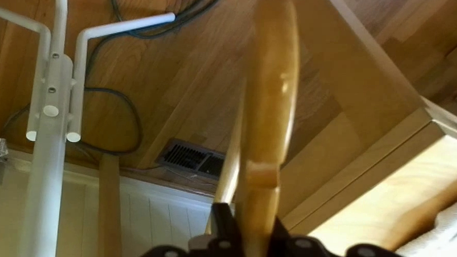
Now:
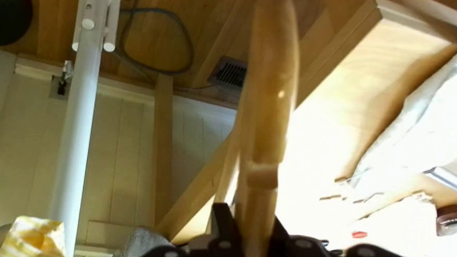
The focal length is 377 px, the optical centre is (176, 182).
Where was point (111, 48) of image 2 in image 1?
[76, 138]
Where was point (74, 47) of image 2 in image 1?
[30, 135]
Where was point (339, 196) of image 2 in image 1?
out of view
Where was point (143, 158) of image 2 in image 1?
[86, 247]
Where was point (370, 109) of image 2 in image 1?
[397, 224]
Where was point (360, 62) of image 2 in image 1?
[406, 178]
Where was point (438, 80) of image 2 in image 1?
out of view
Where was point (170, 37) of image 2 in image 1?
[119, 117]
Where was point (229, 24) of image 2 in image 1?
[181, 107]
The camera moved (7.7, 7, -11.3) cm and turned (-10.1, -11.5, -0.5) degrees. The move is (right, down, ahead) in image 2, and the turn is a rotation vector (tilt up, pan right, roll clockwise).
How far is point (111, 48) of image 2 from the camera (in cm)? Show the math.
Match in image 1: (76, 138)
Lens distortion: small
Without the rotation = (76, 138) rotated by (10.1, 11.5, 0.5) degrees = (153, 70)
Disparity in x = 153 − 111 = 42 px
Pixels from centre = 153 − 176 = -23 px
Depth = (focal length × move right − pixels from centre × move ahead) ÷ disparity = (377 × 7.7 − (-23) × (-11.3)) ÷ 42 = (2902.9 − 259.9) ÷ 42 = 2643 ÷ 42 = 62.9 cm
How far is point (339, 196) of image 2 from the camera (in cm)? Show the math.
Match in image 1: out of view, so can't triangulate
Estimated depth ≈ 68.1 cm
